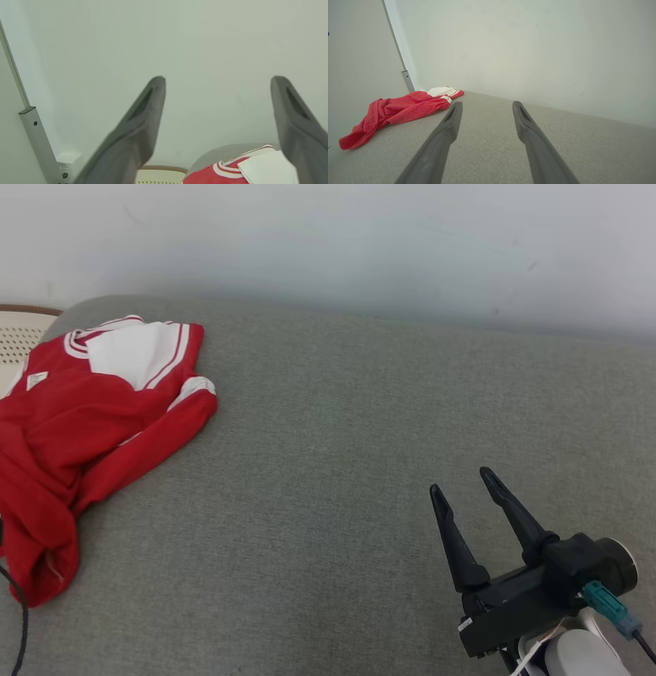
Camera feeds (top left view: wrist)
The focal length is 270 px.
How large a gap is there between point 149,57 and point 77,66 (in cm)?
21.2

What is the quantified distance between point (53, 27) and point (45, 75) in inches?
5.82

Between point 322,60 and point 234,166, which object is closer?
point 234,166

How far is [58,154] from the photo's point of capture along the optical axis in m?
0.898

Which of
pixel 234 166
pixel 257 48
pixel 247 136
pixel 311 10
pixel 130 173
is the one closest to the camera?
pixel 130 173

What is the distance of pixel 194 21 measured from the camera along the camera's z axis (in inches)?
22.45

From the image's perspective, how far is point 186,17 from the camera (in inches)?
22.59

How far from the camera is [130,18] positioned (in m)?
0.630

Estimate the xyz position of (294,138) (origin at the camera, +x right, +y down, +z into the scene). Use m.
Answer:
(0.038, 0.014, 0.076)

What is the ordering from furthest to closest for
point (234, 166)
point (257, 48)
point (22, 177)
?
point (22, 177) → point (257, 48) → point (234, 166)

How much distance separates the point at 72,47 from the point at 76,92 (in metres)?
0.125

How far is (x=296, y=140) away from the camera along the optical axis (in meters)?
0.076

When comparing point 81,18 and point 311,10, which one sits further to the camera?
point 81,18

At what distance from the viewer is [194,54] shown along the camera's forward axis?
0.599m

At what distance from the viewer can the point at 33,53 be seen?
2.592ft

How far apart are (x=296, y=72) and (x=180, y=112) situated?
0.952 feet

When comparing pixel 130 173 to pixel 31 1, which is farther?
pixel 31 1

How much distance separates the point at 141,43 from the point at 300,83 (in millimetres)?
370

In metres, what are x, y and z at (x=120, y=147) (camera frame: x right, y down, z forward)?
(-0.012, 0.015, 0.082)

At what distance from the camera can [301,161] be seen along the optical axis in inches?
2.84

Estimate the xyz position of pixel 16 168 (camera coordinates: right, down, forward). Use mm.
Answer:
(-393, 203, 821)

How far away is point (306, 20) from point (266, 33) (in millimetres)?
82

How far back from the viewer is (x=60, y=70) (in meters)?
0.773
